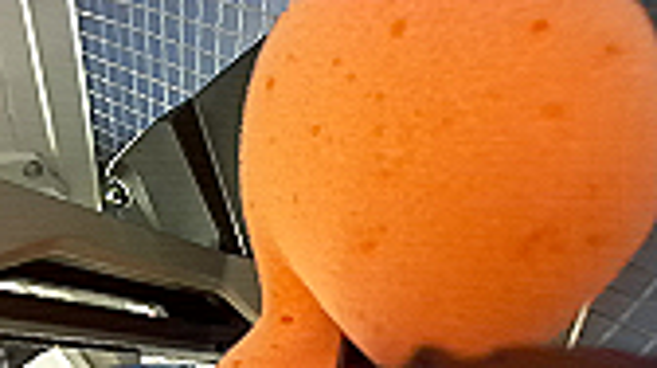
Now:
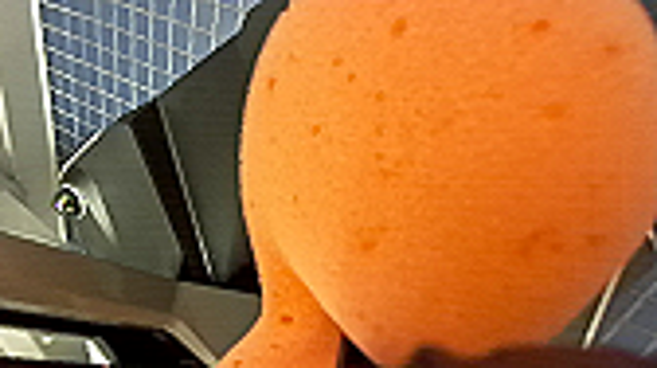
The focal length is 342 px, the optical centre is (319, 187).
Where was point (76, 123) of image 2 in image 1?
[112, 123]
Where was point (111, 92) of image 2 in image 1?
[143, 92]
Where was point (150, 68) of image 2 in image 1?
[181, 69]
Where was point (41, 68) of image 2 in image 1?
[79, 74]
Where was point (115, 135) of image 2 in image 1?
[156, 131]
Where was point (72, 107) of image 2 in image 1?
[108, 108]
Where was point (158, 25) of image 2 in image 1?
[187, 29]
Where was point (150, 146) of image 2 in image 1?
[188, 140]
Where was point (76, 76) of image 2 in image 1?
[112, 80]
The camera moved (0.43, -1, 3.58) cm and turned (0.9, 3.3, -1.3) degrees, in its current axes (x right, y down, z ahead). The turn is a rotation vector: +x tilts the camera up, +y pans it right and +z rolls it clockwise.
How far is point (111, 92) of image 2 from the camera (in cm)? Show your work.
Same point in image 1: (143, 92)
Lens distortion: small
With the camera's turn undone = (143, 92) rotated by (-0.9, -3.3, 1.3) degrees = (120, 91)
Shift in x = 120 − 111 = 9 px, too small to triangulate
Depth by eye ≈ 78.6 cm
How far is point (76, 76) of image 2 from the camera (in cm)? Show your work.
Same point in image 1: (112, 80)
Lens distortion: small
With the camera's turn undone = (112, 80) rotated by (-0.9, -3.3, 1.3) degrees = (88, 77)
Shift in x = 88 − 76 = 12 px
Pixels from centre = 88 − 319 = -231 px
Depth = (focal length × move right − pixels from centre × move ahead) ÷ shift = (342 × 0.43 − (-231) × 3.58) ÷ 12 = (147.06 − (-826.98)) ÷ 12 = 974.04 ÷ 12 = 81.2 cm
